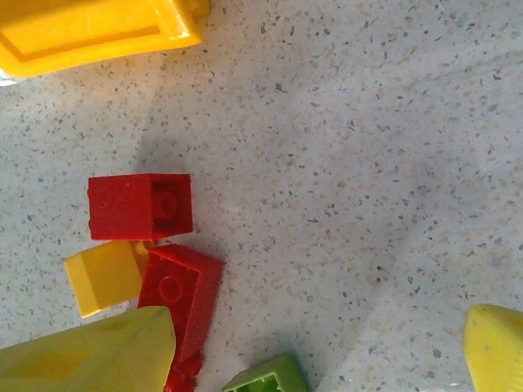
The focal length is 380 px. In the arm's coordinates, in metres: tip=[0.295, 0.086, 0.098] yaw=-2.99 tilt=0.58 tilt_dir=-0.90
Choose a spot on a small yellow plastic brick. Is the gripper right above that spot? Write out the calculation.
Small yellow plastic brick: pixel (106, 274)
Spot straight below the gripper: (376, 264)
Error right in the picture ≈ -0.133 m
Error up in the picture ≈ -0.007 m
Picture right, in the arm's axes = (cos(yaw), sin(yaw)) = (cos(-2.99), sin(-2.99)) = (-0.989, -0.151)
Picture up, in the arm's axes = (-sin(yaw), cos(yaw)) = (0.151, -0.989)
Move = error right * picture right + error up * picture up = -0.133 * (-0.989, -0.151) + (-0.007) * (0.151, -0.989) = (0.130, 0.027) m
New position = tip + move = (0.295, 0.086) + (0.130, 0.027) = (0.425, 0.113) m
Distance to move = sqrt(0.130^2 + 0.027^2) = 0.133 m
Lined up (within 0.02 m)? 0.133 >= 0.02, so no
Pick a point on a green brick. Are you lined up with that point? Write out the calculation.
Green brick: pixel (270, 388)
Spot straight below the gripper: (376, 264)
Error right in the picture ≈ -0.046 m
Error up in the picture ≈ -0.056 m
Picture right, in the arm's axes = (cos(yaw), sin(yaw)) = (cos(-2.99), sin(-2.99)) = (-0.989, -0.151)
Picture up, in the arm's axes = (-sin(yaw), cos(yaw)) = (0.151, -0.989)
Move = error right * picture right + error up * picture up = -0.046 * (-0.989, -0.151) + (-0.056) * (0.151, -0.989) = (0.037, 0.062) m
New position = tip + move = (0.295, 0.086) + (0.037, 0.062) = (0.332, 0.148) m
Distance to move = sqrt(0.037^2 + 0.062^2) = 0.072 m
Lined up (within 0.02 m)? 0.072 >= 0.02, so no
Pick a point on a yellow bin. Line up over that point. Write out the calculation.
Yellow bin: pixel (68, 13)
Spot straight below the gripper: (376, 264)
Error right in the picture ≈ -0.132 m
Error up in the picture ≈ 0.117 m
Picture right, in the arm's axes = (cos(yaw), sin(yaw)) = (cos(-2.99), sin(-2.99)) = (-0.989, -0.151)
Picture up, in the arm's axes = (-sin(yaw), cos(yaw)) = (0.151, -0.989)
Move = error right * picture right + error up * picture up = -0.132 * (-0.989, -0.151) + 0.117 * (0.151, -0.989) = (0.148, -0.096) m
New position = tip + move = (0.295, 0.086) + (0.148, -0.096) = (0.443, -0.010) m
Distance to move = sqrt(0.148^2 + (-0.096)^2) = 0.176 m
Already lined up (within 0.02 m)? 0.176 >= 0.02, so no
